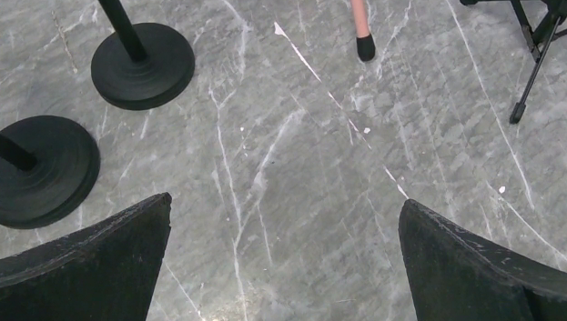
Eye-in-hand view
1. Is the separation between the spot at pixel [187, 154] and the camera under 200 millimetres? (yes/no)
no
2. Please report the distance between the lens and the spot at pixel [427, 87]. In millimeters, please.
422 millimetres
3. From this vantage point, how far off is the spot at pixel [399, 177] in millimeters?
379 millimetres
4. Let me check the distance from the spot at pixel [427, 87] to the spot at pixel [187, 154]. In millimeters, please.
265 millimetres
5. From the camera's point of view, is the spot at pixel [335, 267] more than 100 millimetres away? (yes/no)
yes
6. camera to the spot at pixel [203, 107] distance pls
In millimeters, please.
419 millimetres
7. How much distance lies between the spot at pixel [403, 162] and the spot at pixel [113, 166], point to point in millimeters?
287 millimetres
